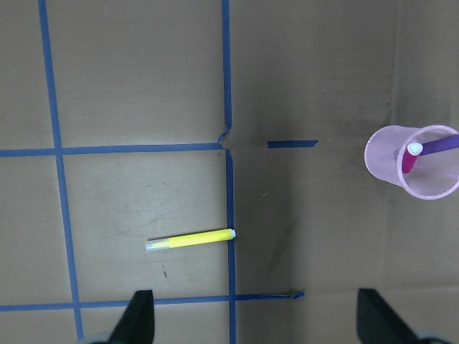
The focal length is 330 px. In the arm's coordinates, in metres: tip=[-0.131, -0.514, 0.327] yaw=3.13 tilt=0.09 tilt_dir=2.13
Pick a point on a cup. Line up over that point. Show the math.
Cup: at (384, 168)
Where the gripper would land: (229, 173)
Gap right in the image ≈ 0.202 m
Gap up in the image ≈ 0.011 m
Image right, in the arm's axes = (cos(yaw), sin(yaw)) = (cos(3.13), sin(3.13)) = (-1.000, 0.012)
Image up, in the arm's axes = (-sin(yaw), cos(yaw)) = (-0.012, -1.000)
Move = gap right · image right + gap up · image up = 0.202 · (-1.000, 0.012) + 0.011 · (-0.012, -1.000) = (-0.202, -0.009) m
New position = tip + move = (-0.131, -0.514) + (-0.202, -0.009) = (-0.333, -0.523) m
Distance to move = √((-0.202)² + (-0.009)²) = 0.202 m
Lined up already (within 0.02 m)? 0.202 ≥ 0.02, so no
